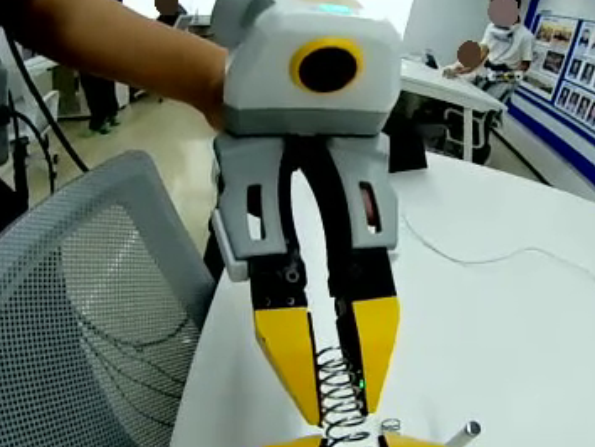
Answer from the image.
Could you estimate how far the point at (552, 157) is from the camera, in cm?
288.2
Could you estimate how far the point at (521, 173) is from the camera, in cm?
314.6
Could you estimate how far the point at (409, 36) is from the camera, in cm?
390.4
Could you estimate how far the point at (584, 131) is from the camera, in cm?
235.7
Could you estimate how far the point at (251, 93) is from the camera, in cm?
13.7
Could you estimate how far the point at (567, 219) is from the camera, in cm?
62.9
